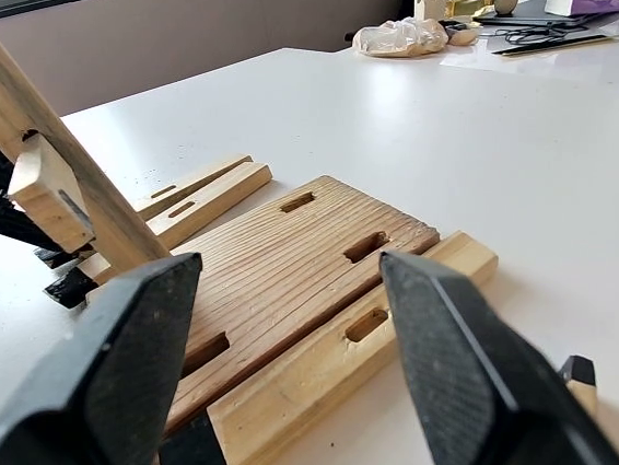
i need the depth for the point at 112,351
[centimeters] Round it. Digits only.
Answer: 6
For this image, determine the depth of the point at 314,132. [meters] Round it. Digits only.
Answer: 0.47
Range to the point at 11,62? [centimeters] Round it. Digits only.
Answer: 16
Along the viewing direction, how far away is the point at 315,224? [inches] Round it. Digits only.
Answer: 11
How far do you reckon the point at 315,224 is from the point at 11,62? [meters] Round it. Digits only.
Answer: 0.20
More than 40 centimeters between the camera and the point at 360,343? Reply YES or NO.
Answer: NO
